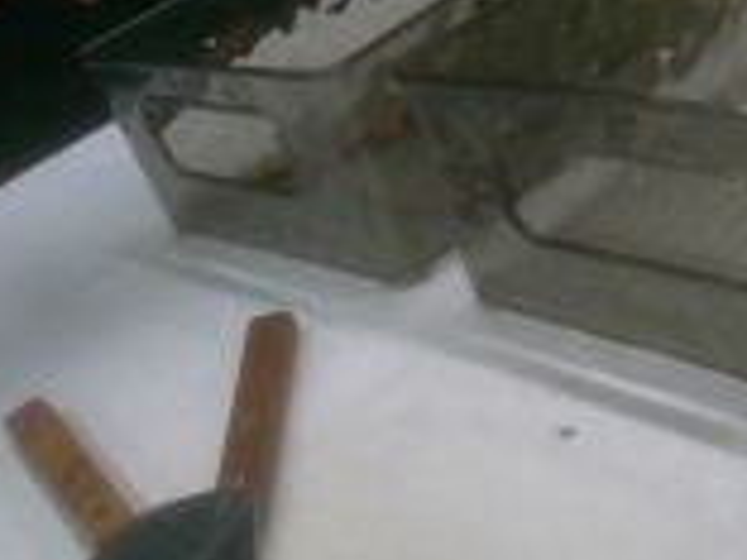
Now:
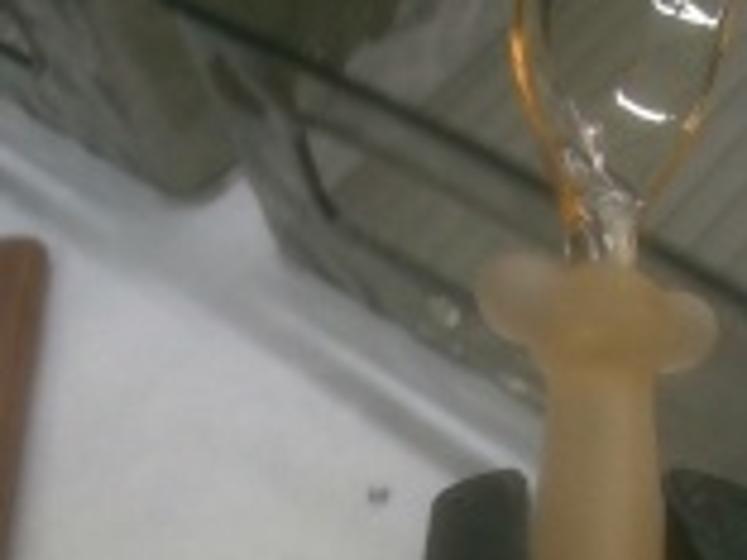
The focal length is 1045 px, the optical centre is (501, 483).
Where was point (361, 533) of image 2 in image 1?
[554, 457]
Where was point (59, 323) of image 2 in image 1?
[307, 366]
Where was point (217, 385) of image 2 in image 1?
[432, 386]
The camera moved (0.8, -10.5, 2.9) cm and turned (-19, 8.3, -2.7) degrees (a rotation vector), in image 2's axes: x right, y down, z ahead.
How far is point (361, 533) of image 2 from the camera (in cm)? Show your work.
Match in image 1: (554, 457)
Lens distortion: small
Corrected for the turn = (554, 457) rotated by (19, -8.3, 2.7) degrees = (409, 92)
Disparity in y = 92 - 533 = -441 px
Pixels from centre = 92 - 483 = -391 px
Depth = (focal length · move down - pixels from centre · move ahead) / disparity = (1045 · (-10.5) - (-391) · 2.9) / (-441) = (-10972.5 - (-1133.9)) / (-441) = -9838.6 / (-441) = 22.3 cm
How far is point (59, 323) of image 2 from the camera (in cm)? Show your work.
Match in image 1: (307, 366)
Lens distortion: small
Corrected for the turn = (307, 366) rotated by (19, -8.3, 2.7) degrees = (130, -42)
Disparity in y = -42 - 323 = -365 px
Pixels from centre = -42 - 483 = -525 px
Depth = (focal length · move down - pixels from centre · move ahead) / disparity = (1045 · (-10.5) - (-525) · 2.9) / (-365) = (-10972.5 - (-1522.5)) / (-365) = -9450 / (-365) = 25.9 cm
